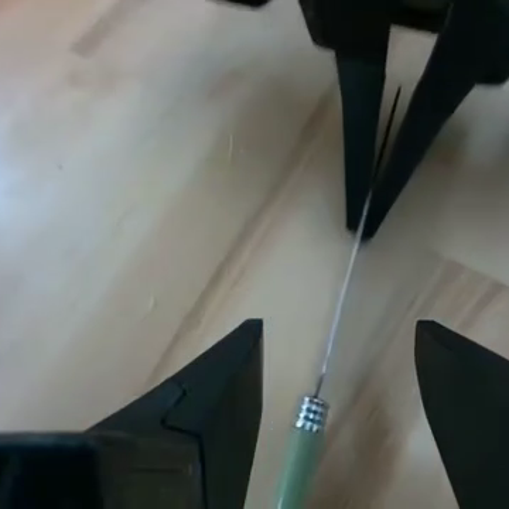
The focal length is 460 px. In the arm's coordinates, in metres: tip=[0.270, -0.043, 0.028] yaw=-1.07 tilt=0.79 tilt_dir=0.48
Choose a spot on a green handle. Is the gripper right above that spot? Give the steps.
Green handle: pixel (303, 450)
Going straight down, the gripper lands at: (329, 371)
Offset right in the image ≈ -0.008 m
Offset up in the image ≈ -0.023 m
Image right, in the arm's axes = (cos(yaw), sin(yaw)) = (cos(-1.07), sin(-1.07)) = (0.480, -0.877)
Image up, in the arm's axes = (-sin(yaw), cos(yaw)) = (0.877, 0.480)
Move = offset right × image right + offset up × image up = -0.008 × (0.480, -0.877) + (-0.023) × (0.877, 0.480) = (-0.024, -0.004) m
Goal = tip + move = (0.270, -0.043) + (-0.024, -0.004) = (0.246, -0.047) m
Distance to move = √((-0.024)² + (-0.004)²) = 0.024 m
Lined up (within 0.02 m)? 0.024 ≥ 0.02, so no
